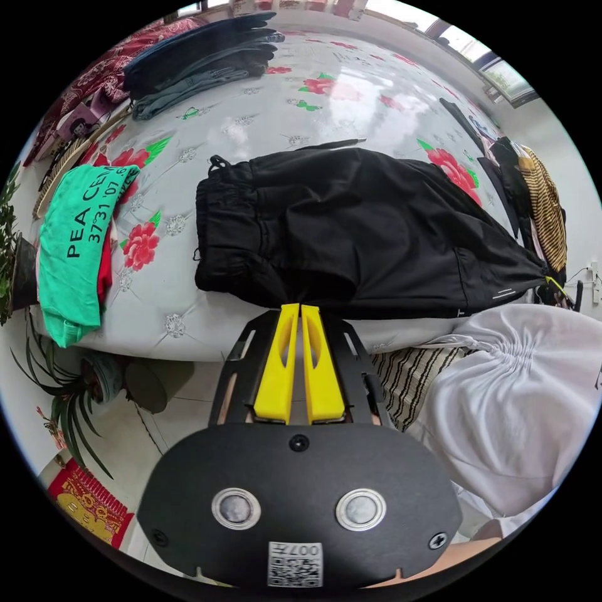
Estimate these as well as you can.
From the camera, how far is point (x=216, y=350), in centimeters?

22.9 centimeters

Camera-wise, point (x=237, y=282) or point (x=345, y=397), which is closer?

Point (x=345, y=397)

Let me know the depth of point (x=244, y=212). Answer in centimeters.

18.4 centimeters

